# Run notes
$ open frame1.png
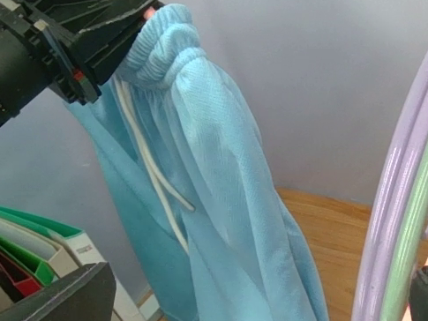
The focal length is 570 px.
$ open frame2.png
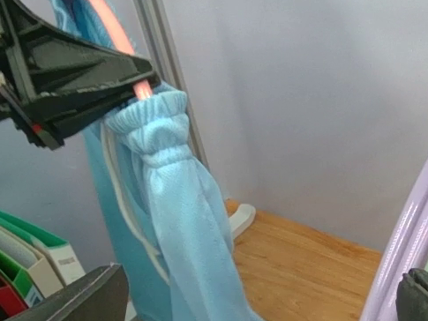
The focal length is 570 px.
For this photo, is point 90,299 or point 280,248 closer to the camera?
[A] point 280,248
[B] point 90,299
B
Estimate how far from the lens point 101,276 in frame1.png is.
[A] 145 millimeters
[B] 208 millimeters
A
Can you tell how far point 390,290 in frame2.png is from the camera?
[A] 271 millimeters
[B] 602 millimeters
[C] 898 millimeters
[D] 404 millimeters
A
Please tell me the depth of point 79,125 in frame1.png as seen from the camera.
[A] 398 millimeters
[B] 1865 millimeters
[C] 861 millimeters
C
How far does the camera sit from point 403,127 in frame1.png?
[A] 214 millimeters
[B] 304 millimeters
B
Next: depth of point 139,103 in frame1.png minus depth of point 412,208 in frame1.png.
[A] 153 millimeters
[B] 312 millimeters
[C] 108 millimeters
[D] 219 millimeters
D
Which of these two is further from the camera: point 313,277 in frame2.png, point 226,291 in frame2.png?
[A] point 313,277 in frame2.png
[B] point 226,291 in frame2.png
A
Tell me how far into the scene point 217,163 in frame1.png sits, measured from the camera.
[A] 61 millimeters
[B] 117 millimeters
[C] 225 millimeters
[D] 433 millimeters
D
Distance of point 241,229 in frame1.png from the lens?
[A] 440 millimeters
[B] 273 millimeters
A
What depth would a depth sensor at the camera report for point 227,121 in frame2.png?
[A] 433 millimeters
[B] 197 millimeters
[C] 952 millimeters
C
